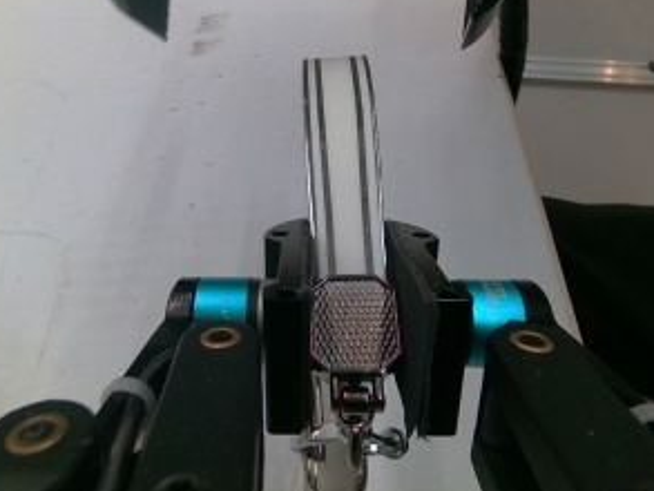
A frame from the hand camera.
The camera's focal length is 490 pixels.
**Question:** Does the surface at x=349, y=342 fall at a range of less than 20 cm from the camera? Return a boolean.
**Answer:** true

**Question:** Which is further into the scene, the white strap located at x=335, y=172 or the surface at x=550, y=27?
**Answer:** surface at x=550, y=27

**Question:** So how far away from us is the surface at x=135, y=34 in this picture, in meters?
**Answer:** 0.36

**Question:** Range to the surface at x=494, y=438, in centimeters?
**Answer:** 7

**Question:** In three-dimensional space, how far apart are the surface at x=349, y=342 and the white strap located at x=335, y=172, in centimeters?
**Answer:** 4

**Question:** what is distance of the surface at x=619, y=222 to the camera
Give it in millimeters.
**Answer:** 408

